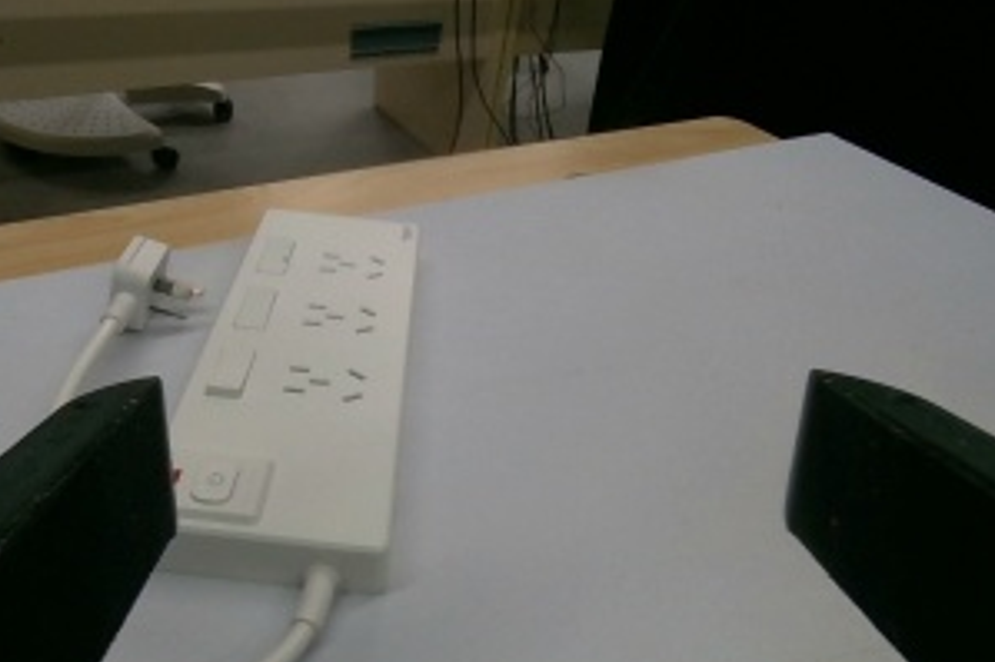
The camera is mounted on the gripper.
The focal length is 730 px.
Q: How wide is the power strip, so I know how far to open the claw?
A: About 3.3 inches, judging by the image.
